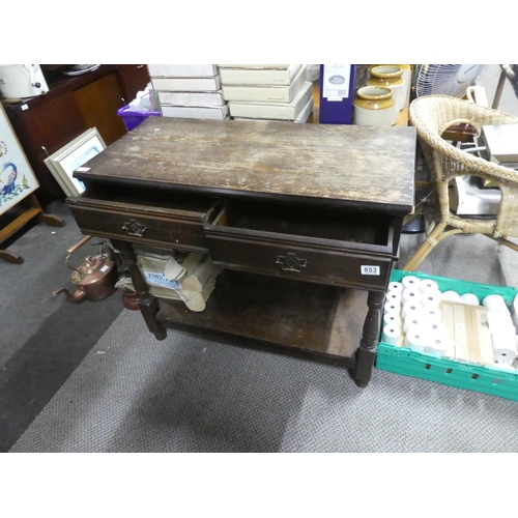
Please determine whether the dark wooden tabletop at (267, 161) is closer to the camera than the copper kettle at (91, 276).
yes

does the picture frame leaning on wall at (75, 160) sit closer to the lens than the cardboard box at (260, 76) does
no

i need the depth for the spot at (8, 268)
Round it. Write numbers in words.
eight feet

